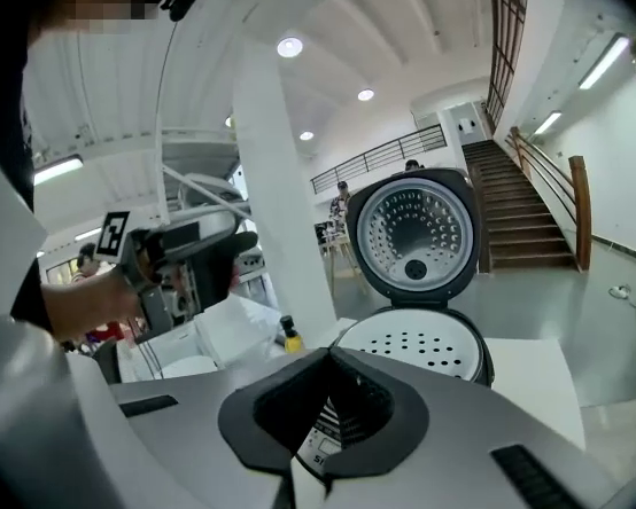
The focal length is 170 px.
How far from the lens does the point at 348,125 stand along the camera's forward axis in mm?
6024

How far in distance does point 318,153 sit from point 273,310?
301.72 inches

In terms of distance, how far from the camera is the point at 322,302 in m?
0.999

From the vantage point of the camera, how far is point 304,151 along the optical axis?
718.4cm

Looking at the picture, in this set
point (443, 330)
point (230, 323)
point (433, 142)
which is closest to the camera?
point (443, 330)

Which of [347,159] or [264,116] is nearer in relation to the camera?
[264,116]

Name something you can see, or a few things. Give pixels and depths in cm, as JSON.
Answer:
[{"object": "cooker", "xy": [415, 345], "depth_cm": 27.1}, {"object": "bottle", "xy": [291, 333], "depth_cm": 42.2}]

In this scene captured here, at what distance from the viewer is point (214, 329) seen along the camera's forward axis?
123.0 cm

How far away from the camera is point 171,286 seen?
16.3cm

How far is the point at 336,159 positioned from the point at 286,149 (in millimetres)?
6859

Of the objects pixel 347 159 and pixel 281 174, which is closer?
pixel 281 174

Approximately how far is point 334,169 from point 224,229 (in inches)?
304.13

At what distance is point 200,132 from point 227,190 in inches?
15.92

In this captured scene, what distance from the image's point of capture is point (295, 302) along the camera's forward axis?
91.5cm

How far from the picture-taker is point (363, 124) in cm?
570.6

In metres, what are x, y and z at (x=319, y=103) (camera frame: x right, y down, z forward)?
(-0.025, -5.570, 5.309)

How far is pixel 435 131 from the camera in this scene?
4330 mm

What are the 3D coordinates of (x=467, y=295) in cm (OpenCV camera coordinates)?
(152.4, 40.2, 138.0)
